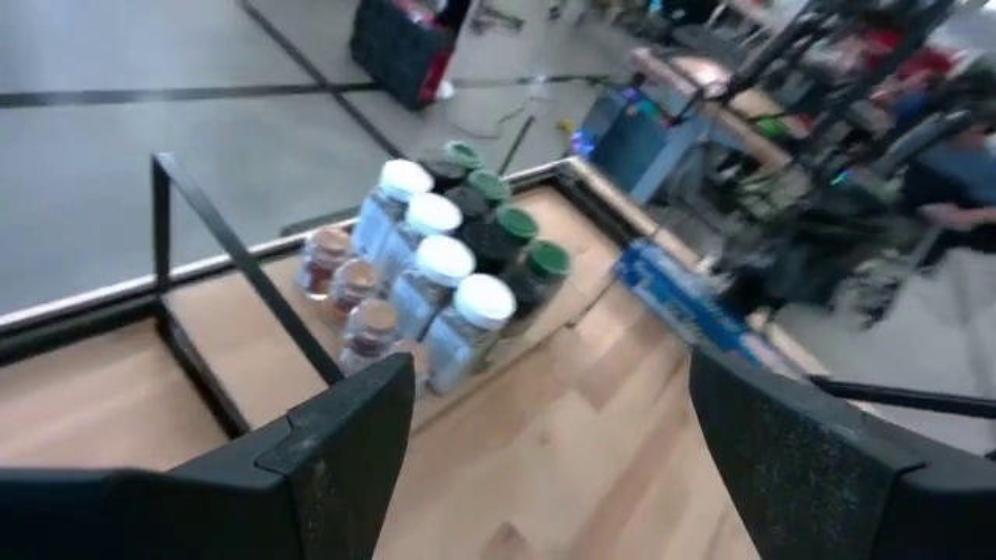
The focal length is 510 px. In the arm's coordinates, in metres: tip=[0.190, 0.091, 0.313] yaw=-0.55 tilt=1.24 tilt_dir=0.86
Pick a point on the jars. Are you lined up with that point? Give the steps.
Jars: pixel (438, 277)
Spot straight below the gripper: below the picture
Offset right in the picture ≈ 0.017 m
Offset up in the picture ≈ 0.230 m
Picture right, in the arm's axes = (cos(yaw), sin(yaw)) = (cos(-0.55), sin(-0.55)) = (0.853, -0.523)
Picture up, in the arm's axes = (-sin(yaw), cos(yaw)) = (0.523, 0.853)
Move = offset right · picture right + offset up · picture up = 0.017 · (0.853, -0.523) + 0.230 · (0.523, 0.853) = (0.135, 0.187) m
Target = tip + move = (0.190, 0.091) + (0.135, 0.187) = (0.325, 0.278) m
Distance to move = √(0.135² + 0.187²) = 0.231 m
Lined up (within 0.02 m)? 0.231 ≥ 0.02, so no
